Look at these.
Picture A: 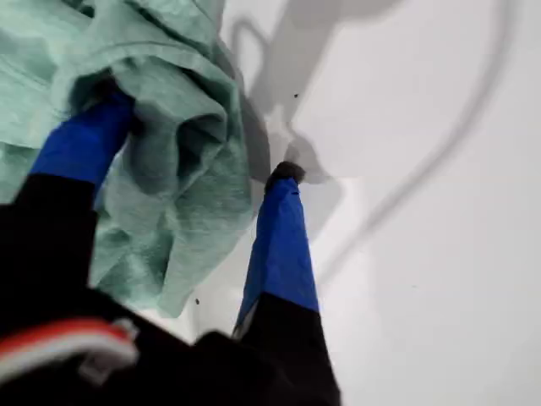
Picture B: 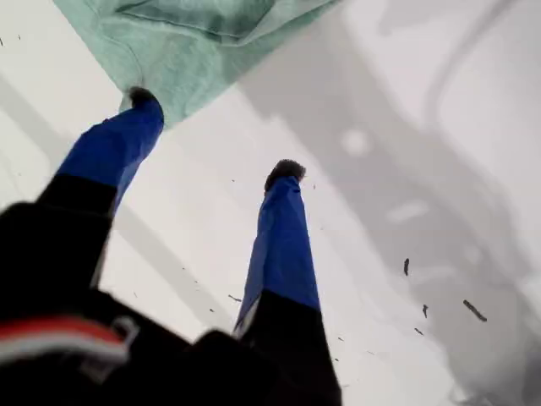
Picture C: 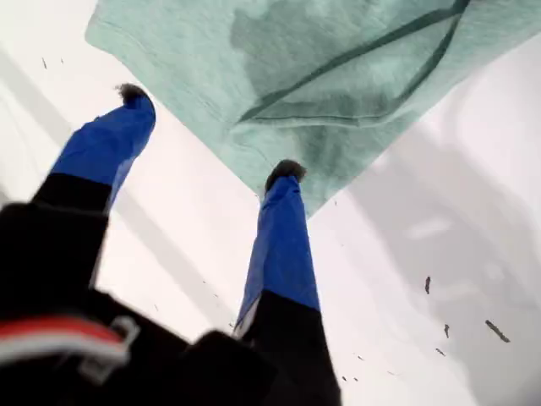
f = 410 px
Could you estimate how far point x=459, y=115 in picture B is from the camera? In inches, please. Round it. 7
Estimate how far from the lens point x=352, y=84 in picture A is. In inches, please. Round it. 6
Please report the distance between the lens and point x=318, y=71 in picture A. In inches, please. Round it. 6
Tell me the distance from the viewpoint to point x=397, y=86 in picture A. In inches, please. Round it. 6
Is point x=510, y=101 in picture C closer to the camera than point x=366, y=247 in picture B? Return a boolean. True
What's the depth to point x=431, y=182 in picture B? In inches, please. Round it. 7
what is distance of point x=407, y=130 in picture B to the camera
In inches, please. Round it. 7
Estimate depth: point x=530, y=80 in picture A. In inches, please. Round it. 6
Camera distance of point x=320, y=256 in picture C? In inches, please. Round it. 10
